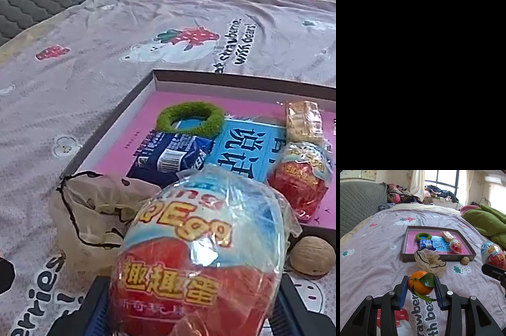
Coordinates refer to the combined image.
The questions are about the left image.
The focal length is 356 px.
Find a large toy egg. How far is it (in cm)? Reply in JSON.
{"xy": [198, 291], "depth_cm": 8.8}
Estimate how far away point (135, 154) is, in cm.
37.9
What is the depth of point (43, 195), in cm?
33.4
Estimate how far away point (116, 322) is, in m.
0.097
